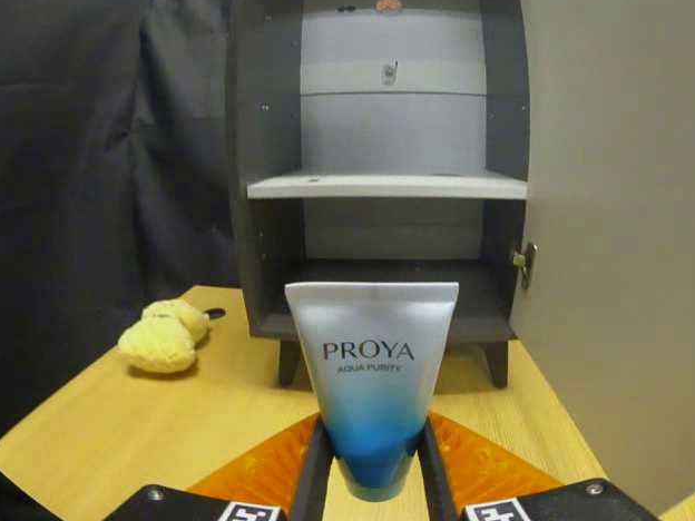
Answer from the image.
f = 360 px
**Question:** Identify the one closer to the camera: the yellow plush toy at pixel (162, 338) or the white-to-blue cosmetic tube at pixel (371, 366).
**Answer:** white-to-blue cosmetic tube

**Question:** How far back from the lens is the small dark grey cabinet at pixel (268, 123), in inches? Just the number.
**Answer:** 17.9

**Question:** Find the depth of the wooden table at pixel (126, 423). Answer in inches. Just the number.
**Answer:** 15.1

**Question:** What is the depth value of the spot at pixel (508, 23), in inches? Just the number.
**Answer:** 14.3

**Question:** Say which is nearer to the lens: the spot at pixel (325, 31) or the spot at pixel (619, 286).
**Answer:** spot at pixel (619, 286)

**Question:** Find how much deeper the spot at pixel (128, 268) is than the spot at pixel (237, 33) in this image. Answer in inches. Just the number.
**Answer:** 23.0

